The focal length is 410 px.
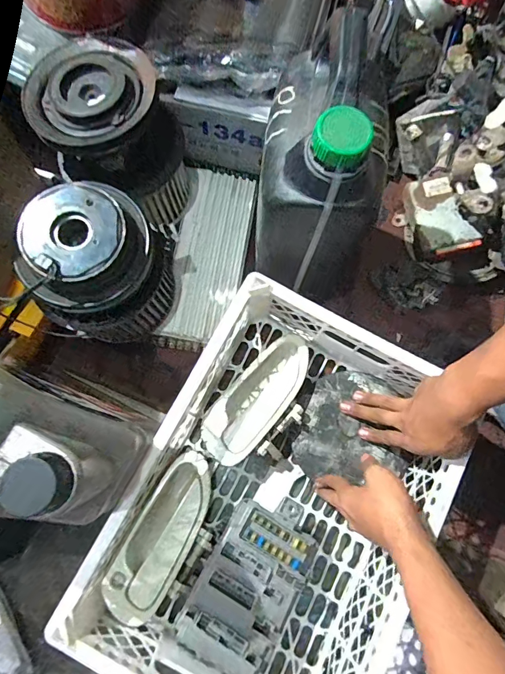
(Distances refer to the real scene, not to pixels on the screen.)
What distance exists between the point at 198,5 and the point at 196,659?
744mm

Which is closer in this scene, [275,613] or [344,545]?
[275,613]

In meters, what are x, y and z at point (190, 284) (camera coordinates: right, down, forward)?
(-0.088, -0.074, 0.581)

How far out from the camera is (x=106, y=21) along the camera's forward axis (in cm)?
46.1

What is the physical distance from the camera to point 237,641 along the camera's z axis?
0.452 meters

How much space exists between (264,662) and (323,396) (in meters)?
0.311

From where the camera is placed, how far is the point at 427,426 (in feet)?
1.439

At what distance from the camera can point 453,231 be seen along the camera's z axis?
595 mm

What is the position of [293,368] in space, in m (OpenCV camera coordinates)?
(0.057, 0.044, 0.572)

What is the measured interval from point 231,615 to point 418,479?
0.876ft

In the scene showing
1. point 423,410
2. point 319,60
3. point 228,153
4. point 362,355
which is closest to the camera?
point 319,60

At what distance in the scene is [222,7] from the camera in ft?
1.612

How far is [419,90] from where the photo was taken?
0.653 m

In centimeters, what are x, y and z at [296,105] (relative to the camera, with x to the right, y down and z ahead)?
(4.2, -22.0, 39.2)

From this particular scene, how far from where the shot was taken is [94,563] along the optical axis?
423mm

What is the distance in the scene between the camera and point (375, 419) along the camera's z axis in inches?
21.16

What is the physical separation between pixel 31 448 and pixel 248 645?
33.4 centimetres

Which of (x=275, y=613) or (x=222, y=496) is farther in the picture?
(x=222, y=496)

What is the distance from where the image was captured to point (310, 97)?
390mm

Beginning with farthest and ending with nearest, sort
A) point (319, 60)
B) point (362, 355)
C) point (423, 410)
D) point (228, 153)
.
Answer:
point (228, 153), point (362, 355), point (423, 410), point (319, 60)

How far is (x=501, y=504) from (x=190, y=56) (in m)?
0.708

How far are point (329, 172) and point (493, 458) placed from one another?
486mm

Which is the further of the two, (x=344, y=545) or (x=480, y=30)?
(x=480, y=30)
